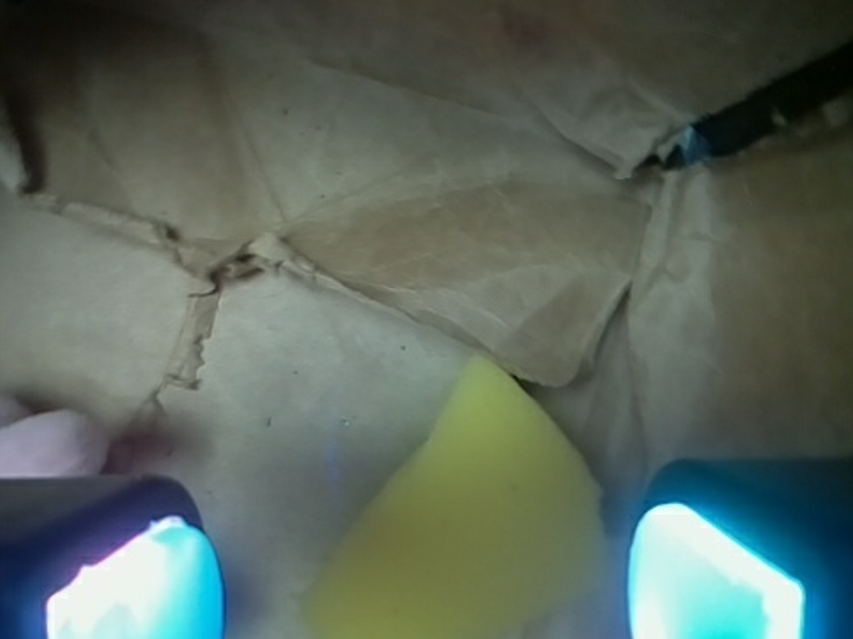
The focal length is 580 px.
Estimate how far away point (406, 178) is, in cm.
13.1
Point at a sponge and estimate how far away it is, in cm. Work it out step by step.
Location: (458, 557)
Edge pixels: (374, 498), (538, 615)
Span in pixels = sqrt((538 - 374)**2 + (615 - 498)**2) = 201 px
Physical span ~ 3.3 cm
Distance from the camera = focal length * physical span / span in pixels = 580 * 3.3 / 201 = 9.5 cm
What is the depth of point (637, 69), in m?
0.107
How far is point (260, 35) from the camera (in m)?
0.131
